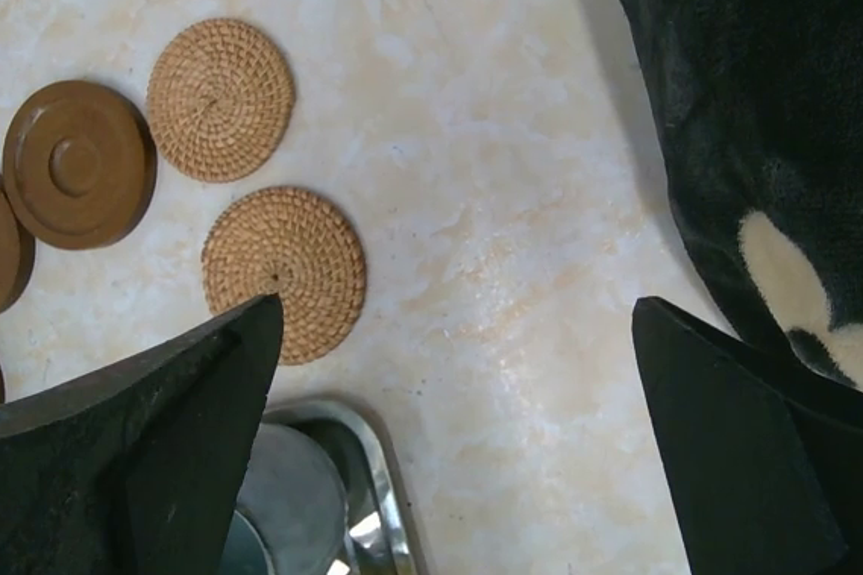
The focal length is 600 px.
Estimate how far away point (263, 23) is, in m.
0.356
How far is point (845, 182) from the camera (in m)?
0.144
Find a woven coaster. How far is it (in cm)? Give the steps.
Position in the image: (281, 240)
Edge pixels: (219, 220), (357, 319)
Size in pixels = √((357 - 219)² + (319 - 220)²) = 170 px
Actual size ≈ 10.6 cm
Depth = focal length · actual size / size in pixels = 600 · 10.6 / 170 = 37.4 cm
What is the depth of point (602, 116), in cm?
31.7
